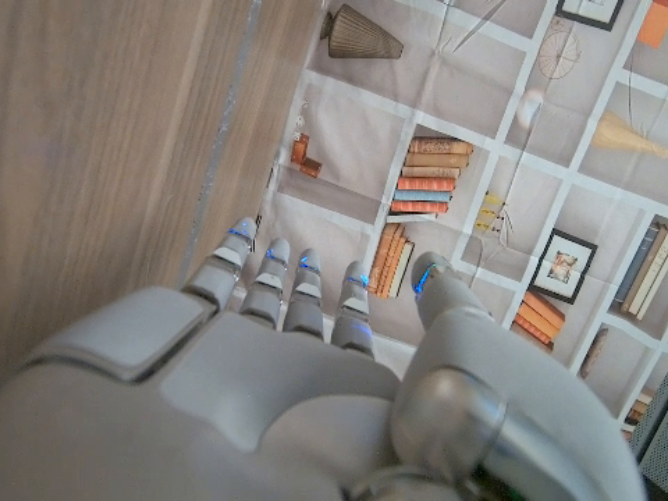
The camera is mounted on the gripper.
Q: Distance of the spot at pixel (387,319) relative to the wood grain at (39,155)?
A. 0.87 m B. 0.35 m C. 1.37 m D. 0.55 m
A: D. 0.55 m
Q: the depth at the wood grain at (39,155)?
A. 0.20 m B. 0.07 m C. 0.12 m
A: C. 0.12 m
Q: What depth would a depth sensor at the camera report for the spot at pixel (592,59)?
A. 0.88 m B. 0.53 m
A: B. 0.53 m
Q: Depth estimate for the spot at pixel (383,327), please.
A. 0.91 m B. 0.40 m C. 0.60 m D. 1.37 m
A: C. 0.60 m
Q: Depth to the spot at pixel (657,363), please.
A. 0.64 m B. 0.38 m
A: A. 0.64 m
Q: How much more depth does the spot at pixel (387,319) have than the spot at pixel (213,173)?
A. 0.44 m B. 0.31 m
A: B. 0.31 m
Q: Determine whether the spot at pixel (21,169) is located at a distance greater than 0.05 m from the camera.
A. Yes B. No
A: A. Yes
